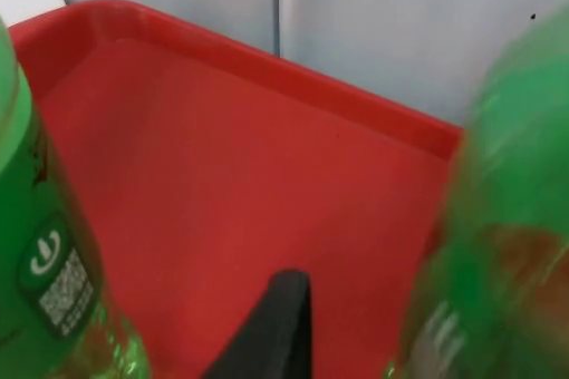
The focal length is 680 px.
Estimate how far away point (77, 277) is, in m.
0.14
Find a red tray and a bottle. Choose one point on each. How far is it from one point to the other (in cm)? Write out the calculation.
Red tray: at (225, 166), depth ≈ 30.2 cm
Bottle: at (52, 323), depth ≈ 14.1 cm
Gap in the image plane ≈ 2.5 cm
Depth gap = 30.2 - 14.1 = 16.1 cm
Distance = √(gap in the image plane² + depth gap²) = √(2.5² + 16.1²) = 16.3 cm
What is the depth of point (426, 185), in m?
0.30
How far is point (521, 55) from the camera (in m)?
0.27
